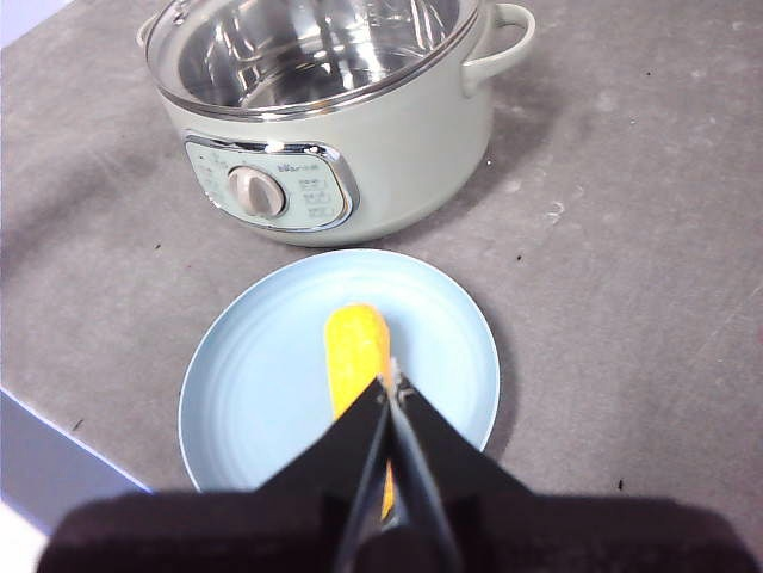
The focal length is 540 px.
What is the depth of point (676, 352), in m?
0.33
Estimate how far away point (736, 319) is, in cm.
33.7
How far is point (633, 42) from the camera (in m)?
0.51
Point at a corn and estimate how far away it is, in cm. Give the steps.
Location: (354, 345)
Edge pixels: (326, 363), (390, 357)
Apparent span = sqrt((390 - 326)^2 + (363 - 357)^2) = 64 px
Real span: about 4.0 cm
Depth = focal length * real span / apparent span = 540 * 4.0 / 64 = 33.8 cm
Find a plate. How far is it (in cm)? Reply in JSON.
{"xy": [256, 370], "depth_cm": 36.9}
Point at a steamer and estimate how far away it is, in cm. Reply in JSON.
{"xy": [358, 154], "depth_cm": 33.6}
